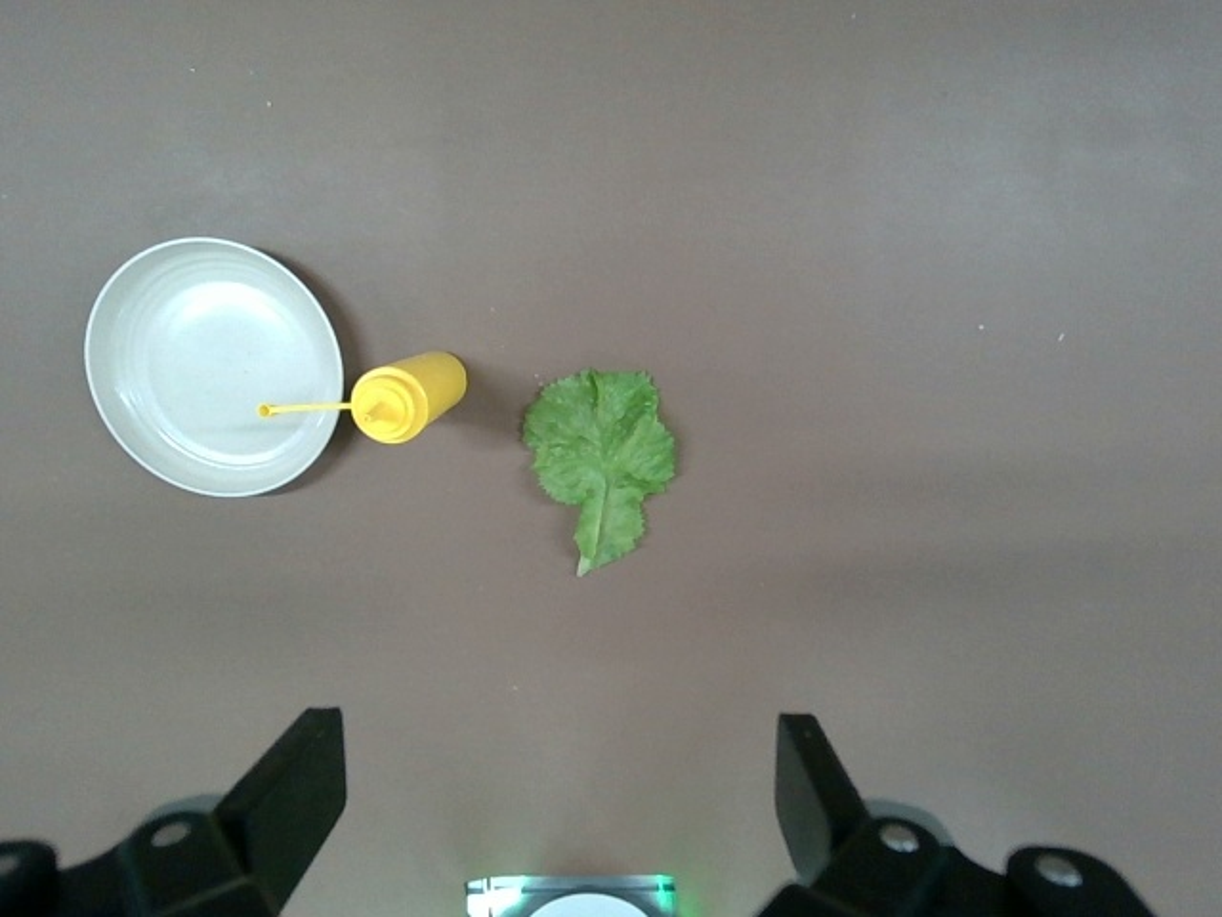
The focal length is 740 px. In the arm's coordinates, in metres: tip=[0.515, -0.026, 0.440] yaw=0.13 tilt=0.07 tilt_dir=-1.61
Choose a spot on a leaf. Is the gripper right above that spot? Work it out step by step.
Leaf: at (600, 444)
Going straight down, the gripper lands at: (603, 436)
Error right in the picture ≈ -0.002 m
Error up in the picture ≈ -0.006 m
Picture right, in the arm's axes = (cos(yaw), sin(yaw)) = (cos(0.13), sin(0.13)) = (0.992, 0.130)
Picture up, in the arm's axes = (-sin(yaw), cos(yaw)) = (-0.130, 0.992)
Move = error right × picture right + error up × picture up = -0.002 × (0.992, 0.130) + (-0.006) × (-0.130, 0.992) = (-0.001, -0.006) m
New position = tip + move = (0.515, -0.026) + (-0.001, -0.006) = (0.514, -0.032) m
Distance to move = √((-0.001)² + (-0.006)²) = 0.006 m
Lined up (within 0.02 m)? 0.006 < 0.02, so yes
